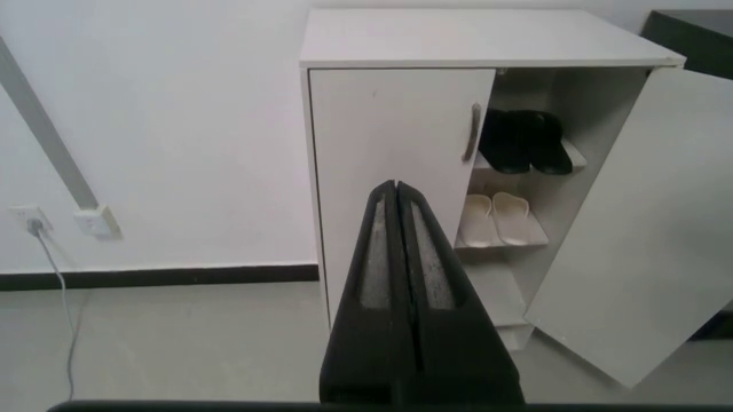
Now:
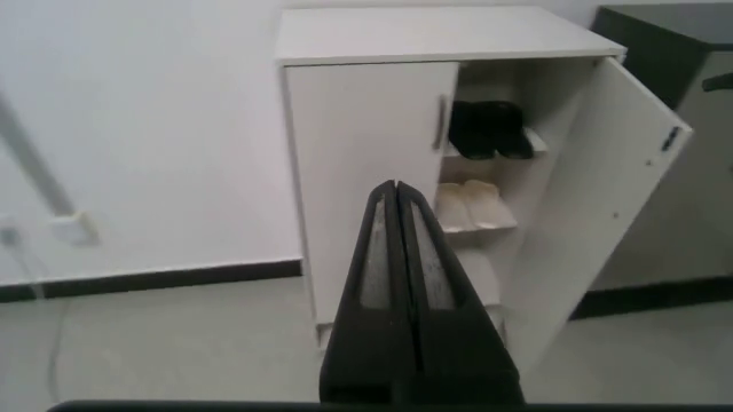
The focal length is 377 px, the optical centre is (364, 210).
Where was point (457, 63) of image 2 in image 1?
[493, 70]
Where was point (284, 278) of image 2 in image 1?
[301, 282]
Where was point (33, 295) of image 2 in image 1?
[55, 285]
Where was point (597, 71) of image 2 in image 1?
[649, 82]
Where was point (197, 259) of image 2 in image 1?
[215, 258]
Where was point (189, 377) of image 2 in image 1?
[201, 378]
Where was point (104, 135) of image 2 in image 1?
[129, 132]
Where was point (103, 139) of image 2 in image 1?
[128, 135]
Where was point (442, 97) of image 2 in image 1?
[475, 106]
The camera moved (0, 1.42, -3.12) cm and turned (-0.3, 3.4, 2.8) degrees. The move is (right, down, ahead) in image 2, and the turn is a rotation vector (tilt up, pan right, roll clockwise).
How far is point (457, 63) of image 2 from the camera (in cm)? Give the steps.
In image 1: (493, 70)
Lens distortion: small
Corrected for the turn = (493, 70) rotated by (0.3, -3.4, -2.8) degrees = (462, 65)
Disparity in x = 462 - 457 = 5 px, too small to triangulate
Depth ≈ 49.6 cm
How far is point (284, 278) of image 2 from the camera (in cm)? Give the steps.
In image 1: (301, 282)
Lens distortion: small
Corrected for the turn = (301, 282) rotated by (0.3, -3.4, -2.8) degrees = (281, 284)
Disparity in y = 284 - 278 = 6 px, too small to triangulate
Depth ≈ 109.8 cm
